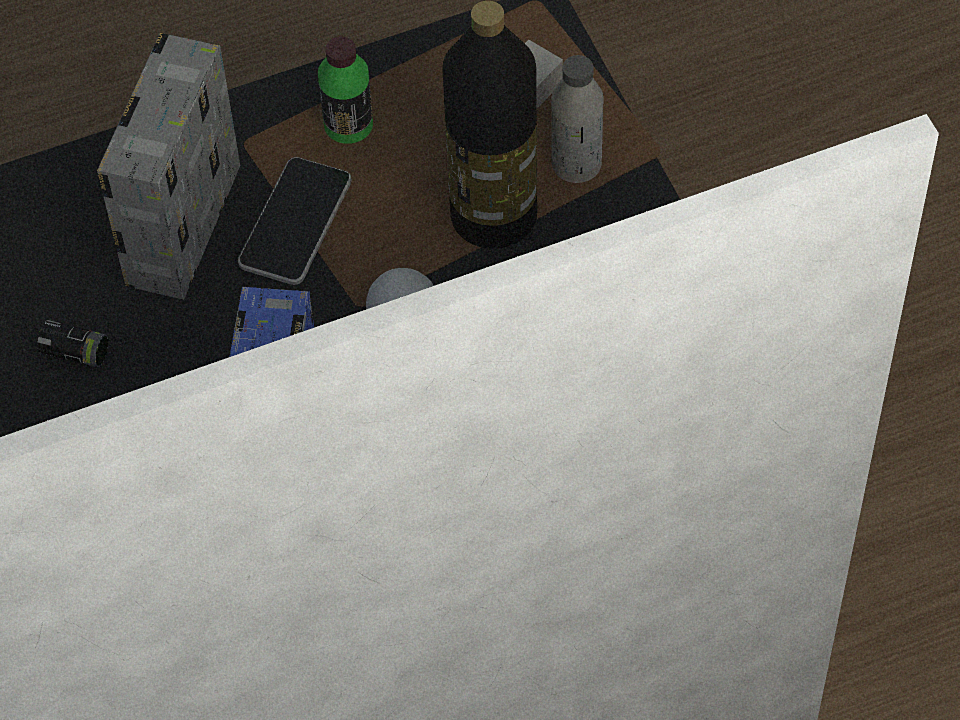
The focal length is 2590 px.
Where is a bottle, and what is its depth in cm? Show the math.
Position in the image: (491, 131)
Opposite edges: (445, 126), (536, 123)
Apparent size = sqrt((536 - 445)^2 + (126 - 123)^2) = 91 px
Actual size: about 8.7 cm
Depth = focal length * actual size / apparent size = 2590 * 8.7 / 91 = 247.6 cm
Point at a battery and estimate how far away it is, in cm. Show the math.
Position in the image: (72, 343)
Opposite edges: (39, 335), (106, 352)
Apparent size = sqrt((106 - 39)^2 + (352 - 335)^2) = 69 px
Actual size: about 6.7 cm
Depth = focal length * actual size / apparent size = 2590 * 6.7 / 69 = 251.5 cm
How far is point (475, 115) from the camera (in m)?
2.420
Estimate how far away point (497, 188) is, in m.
2.513
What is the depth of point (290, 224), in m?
2.610
